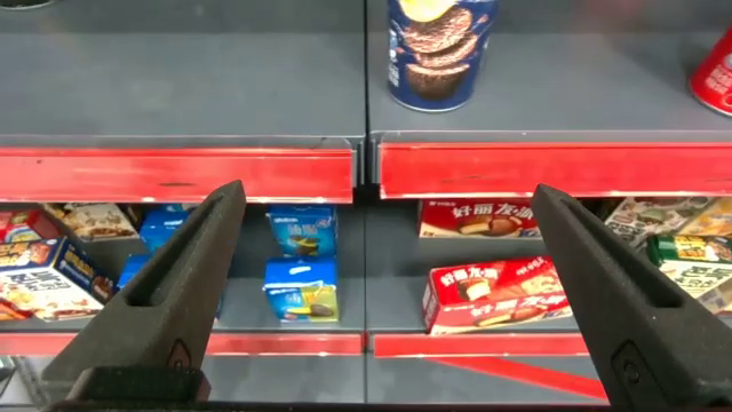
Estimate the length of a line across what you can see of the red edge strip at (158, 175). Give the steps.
True size ≈ 23.8 cm
Edge pixels: (17, 175), (352, 175)
Apparent size = 352 - 17 = 335 px
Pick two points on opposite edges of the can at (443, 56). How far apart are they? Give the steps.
True size ≈ 6.0 cm
Edge pixels: (389, 56), (483, 56)
Apparent size = 483 - 389 = 94 px
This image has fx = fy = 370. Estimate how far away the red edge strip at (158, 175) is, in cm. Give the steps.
Depth = focal length * true size / apparent size = 370 * 23.8 / 335 = 26.3 cm
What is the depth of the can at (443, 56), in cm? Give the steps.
Depth = focal length * true size / apparent size = 370 * 6.0 / 94 = 23.6 cm
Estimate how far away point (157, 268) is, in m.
0.084
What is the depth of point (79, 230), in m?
0.599
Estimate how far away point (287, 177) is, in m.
0.260
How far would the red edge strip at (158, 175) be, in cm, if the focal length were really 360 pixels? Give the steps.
Depth = focal length * true size / apparent size = 360 * 23.8 / 335 = 25.6 cm
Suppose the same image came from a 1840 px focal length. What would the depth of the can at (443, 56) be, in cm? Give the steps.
Depth = focal length * true size / apparent size = 1840 * 6.0 / 94 = 117.4 cm
